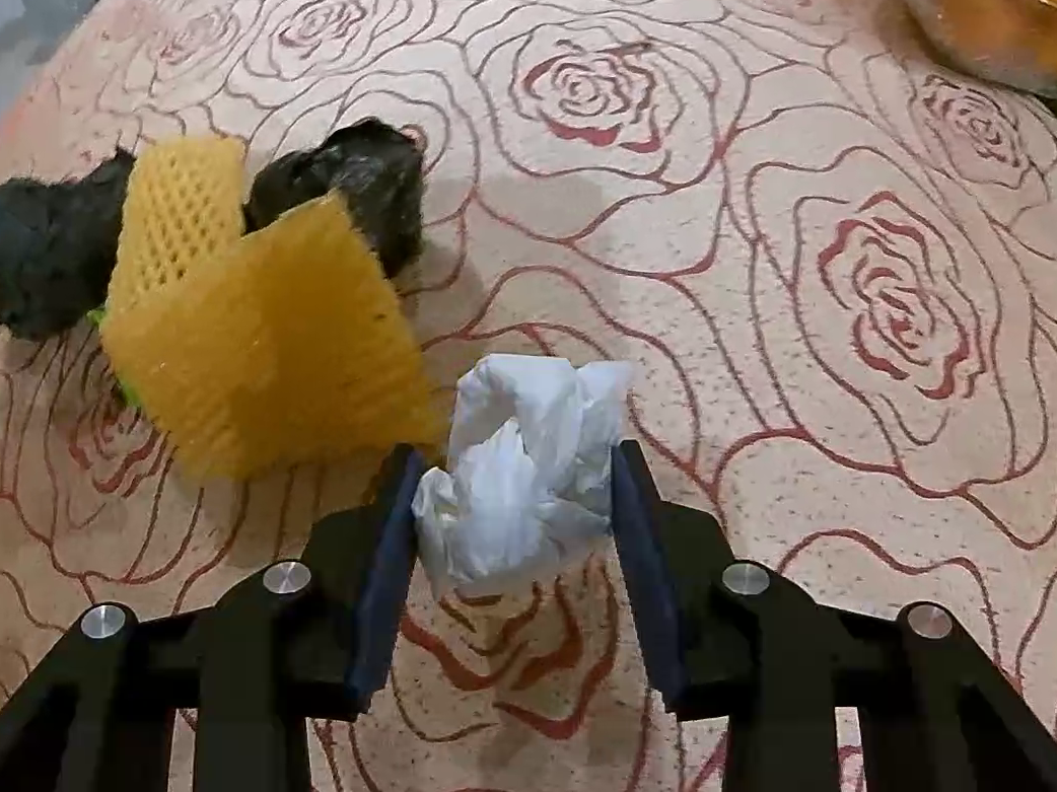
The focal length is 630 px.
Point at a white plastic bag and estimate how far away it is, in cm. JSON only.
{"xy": [519, 502], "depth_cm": 10.1}
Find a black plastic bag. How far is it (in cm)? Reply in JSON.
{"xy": [372, 163], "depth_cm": 16.5}
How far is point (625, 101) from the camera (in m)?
0.237
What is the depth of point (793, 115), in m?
0.225
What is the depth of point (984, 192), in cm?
19.4
